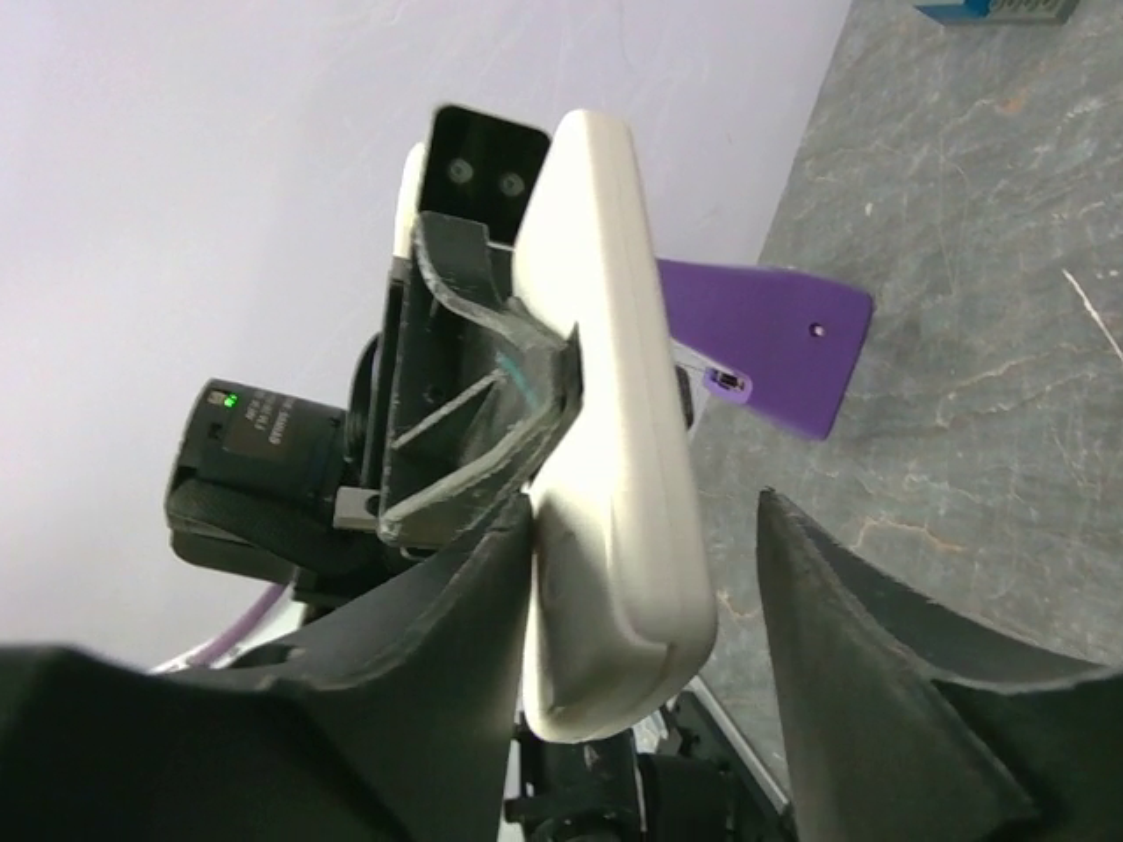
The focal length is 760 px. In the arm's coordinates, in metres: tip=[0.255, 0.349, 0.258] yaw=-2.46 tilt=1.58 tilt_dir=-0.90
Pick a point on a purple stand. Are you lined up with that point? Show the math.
Purple stand: pixel (772, 323)
Going straight down, the gripper lands at: (645, 510)
Error right in the image ≈ -0.150 m, after correcting for the viewing angle (in raw pixels, the point is right of the landing spot)
Error up in the image ≈ 0.291 m
Image right, in the arm's axes = (cos(yaw), sin(yaw)) = (cos(-2.46), sin(-2.46)) = (-0.777, -0.630)
Image up, in the arm's axes = (-sin(yaw), cos(yaw)) = (0.630, -0.777)
Move = error right × image right + error up × image up = -0.150 × (-0.777, -0.630) + 0.291 × (0.630, -0.777) = (0.300, -0.132) m
Target = tip + move = (0.255, 0.349) + (0.300, -0.132) = (0.555, 0.217) m
Distance to move = √(0.300² + (-0.132)²) = 0.328 m
Lined up (within 0.02 m)? 0.328 ≥ 0.02, so no
